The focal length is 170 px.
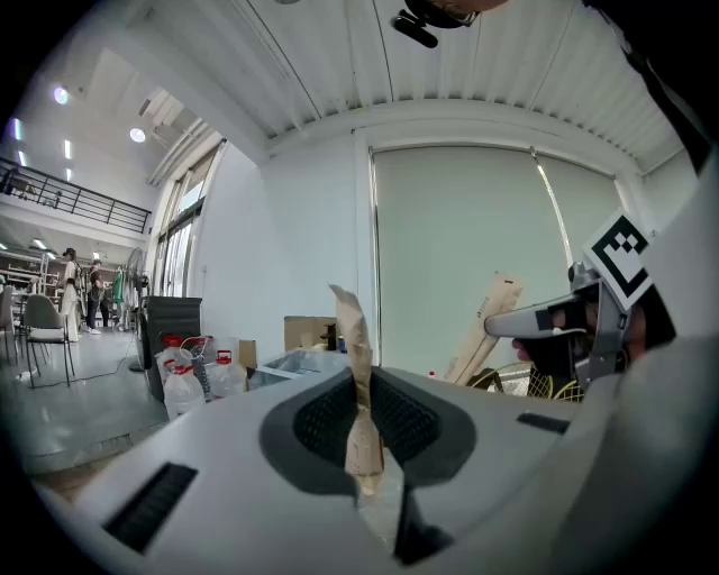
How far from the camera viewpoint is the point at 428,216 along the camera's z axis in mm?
1216

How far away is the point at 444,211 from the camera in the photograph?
1186 millimetres

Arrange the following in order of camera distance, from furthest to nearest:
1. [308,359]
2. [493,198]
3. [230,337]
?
1. [230,337]
2. [493,198]
3. [308,359]

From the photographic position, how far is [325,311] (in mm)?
1177

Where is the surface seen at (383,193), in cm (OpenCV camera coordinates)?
(18.9, -78.5, 132.3)

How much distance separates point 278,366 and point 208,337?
101.4 cm

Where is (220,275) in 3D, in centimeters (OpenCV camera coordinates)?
(-155.8, -11.6, 156.2)

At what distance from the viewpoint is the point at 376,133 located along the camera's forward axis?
122.8 centimetres

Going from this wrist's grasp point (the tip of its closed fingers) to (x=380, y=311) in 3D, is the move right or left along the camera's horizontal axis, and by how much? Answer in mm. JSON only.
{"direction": "right", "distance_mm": 135}

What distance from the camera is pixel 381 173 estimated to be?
1.342 metres

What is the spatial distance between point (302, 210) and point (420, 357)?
1.505 meters

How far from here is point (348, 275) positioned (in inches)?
45.79

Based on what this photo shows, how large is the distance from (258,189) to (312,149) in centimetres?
70.3

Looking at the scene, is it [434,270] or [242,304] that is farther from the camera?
[242,304]

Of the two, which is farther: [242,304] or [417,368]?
[242,304]

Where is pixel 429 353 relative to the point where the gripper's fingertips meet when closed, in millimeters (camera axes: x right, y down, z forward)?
(492, 439, 1032)

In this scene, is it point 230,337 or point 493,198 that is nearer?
point 493,198

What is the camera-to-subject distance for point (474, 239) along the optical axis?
111.5 cm

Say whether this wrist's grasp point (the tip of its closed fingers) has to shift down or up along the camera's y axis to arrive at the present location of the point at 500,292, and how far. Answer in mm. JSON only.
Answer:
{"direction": "up", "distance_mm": 46}

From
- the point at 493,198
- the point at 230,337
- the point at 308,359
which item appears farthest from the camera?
the point at 230,337

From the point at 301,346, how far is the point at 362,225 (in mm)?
985

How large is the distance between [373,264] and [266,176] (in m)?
1.546

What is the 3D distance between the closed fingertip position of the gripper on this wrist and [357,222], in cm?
116.6

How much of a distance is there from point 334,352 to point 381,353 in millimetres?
440

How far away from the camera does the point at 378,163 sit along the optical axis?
1.359 metres

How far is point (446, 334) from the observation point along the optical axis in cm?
112.3

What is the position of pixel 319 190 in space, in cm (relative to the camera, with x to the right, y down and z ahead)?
(-35.3, -81.4, 130.2)
